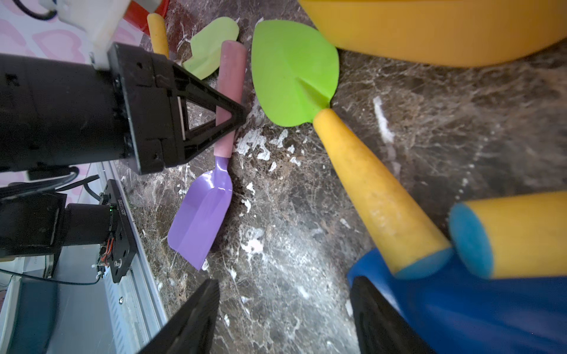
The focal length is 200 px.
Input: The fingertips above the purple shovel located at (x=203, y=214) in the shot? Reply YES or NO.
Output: NO
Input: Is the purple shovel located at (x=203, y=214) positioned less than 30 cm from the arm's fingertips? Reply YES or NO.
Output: YES
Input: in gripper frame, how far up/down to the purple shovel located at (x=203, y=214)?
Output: down 3.0 cm
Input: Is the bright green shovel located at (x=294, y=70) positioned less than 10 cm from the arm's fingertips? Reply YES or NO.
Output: NO
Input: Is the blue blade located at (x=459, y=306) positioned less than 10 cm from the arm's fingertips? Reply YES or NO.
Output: YES
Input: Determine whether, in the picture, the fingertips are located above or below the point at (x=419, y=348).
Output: above
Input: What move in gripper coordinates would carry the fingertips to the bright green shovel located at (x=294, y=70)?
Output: right 0.9 cm, up 8.9 cm, forward 11.2 cm
